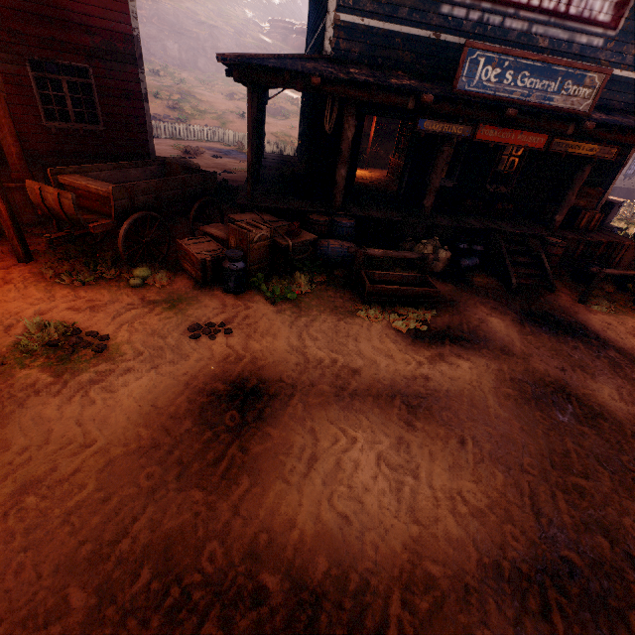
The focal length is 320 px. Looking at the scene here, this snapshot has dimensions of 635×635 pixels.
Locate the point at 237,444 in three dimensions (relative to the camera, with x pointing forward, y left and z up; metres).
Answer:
(3.47, 0.87, -1.39)

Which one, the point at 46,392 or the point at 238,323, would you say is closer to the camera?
the point at 46,392

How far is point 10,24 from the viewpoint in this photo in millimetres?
7566

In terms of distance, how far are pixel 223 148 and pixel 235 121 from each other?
670 cm

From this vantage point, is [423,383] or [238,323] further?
[238,323]

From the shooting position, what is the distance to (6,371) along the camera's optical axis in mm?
3906

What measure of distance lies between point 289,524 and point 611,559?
307cm

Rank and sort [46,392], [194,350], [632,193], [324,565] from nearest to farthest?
[324,565]
[46,392]
[194,350]
[632,193]

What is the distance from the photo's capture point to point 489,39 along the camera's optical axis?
318 inches

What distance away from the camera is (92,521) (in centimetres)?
272

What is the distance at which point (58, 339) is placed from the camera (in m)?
4.42

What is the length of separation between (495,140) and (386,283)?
458 cm

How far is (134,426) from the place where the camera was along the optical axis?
3521mm

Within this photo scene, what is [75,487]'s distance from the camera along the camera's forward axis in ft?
9.57

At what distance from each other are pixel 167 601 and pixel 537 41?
42.2ft

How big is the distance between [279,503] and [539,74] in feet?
31.5

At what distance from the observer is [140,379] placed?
407 cm

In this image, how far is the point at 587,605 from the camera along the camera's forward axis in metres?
2.68

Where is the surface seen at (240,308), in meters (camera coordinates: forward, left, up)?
(5.74, 1.39, 0.17)

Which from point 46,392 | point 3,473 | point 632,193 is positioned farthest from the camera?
point 632,193

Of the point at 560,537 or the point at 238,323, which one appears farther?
the point at 238,323

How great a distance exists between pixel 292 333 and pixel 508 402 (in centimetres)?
340

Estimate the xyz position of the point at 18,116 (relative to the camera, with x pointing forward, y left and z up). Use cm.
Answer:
(838, 790, 530)
